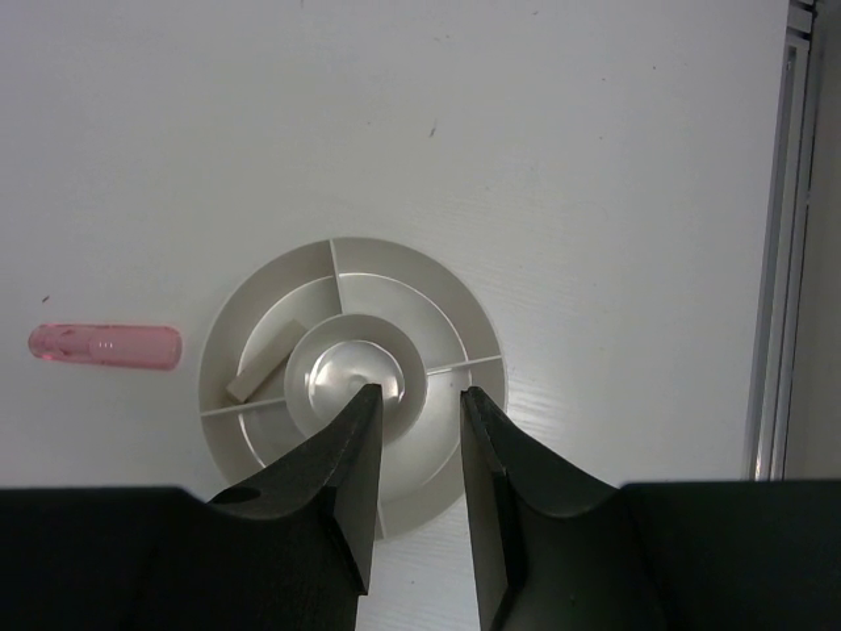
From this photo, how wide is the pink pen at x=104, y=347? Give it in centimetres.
Approx. 2.5 centimetres.
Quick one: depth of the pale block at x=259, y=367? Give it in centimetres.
Approx. 25.5 centimetres.
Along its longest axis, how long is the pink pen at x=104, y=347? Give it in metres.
Approx. 0.090 metres.
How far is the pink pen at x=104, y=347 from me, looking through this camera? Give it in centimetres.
Approx. 31.3 centimetres.
